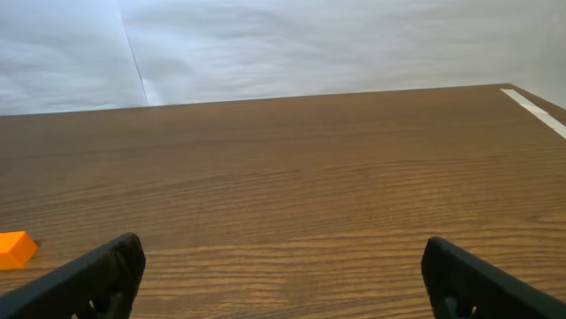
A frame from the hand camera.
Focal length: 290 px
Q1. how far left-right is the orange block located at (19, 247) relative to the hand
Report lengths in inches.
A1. Left by 10.4 in.

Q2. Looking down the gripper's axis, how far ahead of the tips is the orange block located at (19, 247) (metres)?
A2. 0.134 m.

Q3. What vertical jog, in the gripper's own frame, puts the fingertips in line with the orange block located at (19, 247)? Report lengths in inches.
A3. Down by 5.4 in.

